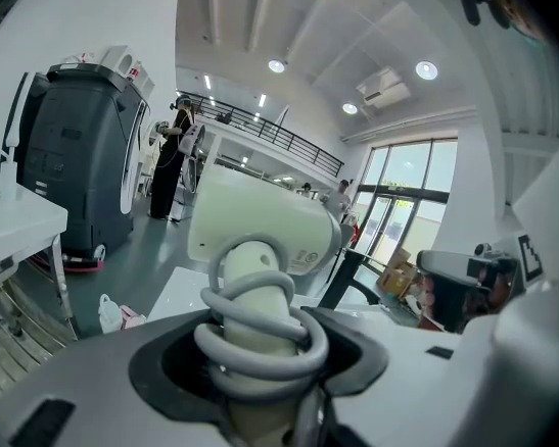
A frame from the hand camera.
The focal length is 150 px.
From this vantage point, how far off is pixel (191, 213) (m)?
2.366 m

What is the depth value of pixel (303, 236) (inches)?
4.5 in

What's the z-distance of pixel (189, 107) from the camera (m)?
1.421 m

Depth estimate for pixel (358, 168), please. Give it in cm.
579.4 cm

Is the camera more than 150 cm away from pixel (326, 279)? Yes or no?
yes

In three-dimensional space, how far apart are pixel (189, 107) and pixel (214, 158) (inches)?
157.0 in

